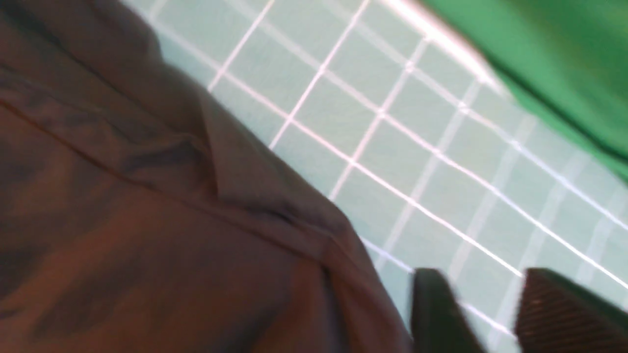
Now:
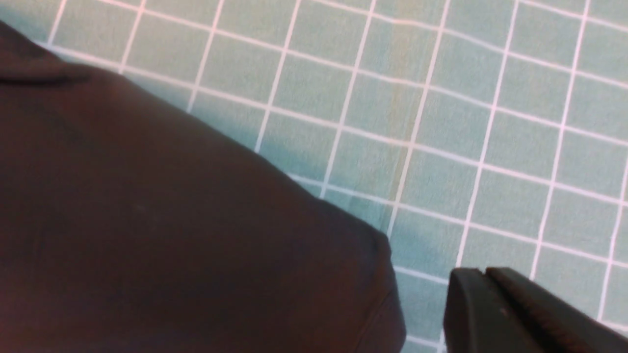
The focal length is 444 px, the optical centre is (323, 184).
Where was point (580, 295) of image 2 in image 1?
out of view
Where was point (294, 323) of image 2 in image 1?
out of view
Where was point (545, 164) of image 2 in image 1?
out of view
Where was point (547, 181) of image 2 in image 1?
out of view
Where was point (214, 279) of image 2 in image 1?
out of view
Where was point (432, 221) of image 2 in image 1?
out of view
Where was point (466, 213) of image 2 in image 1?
out of view
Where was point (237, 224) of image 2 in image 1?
out of view
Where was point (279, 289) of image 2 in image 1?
out of view
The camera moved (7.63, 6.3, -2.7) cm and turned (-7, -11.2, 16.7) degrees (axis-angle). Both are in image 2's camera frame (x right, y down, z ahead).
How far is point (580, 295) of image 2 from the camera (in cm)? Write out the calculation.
Match in image 1: out of view, so can't triangulate
Estimated depth ~ 28.1 cm
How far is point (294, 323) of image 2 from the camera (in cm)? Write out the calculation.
Match in image 1: out of view, so can't triangulate
Estimated depth ~ 26.2 cm
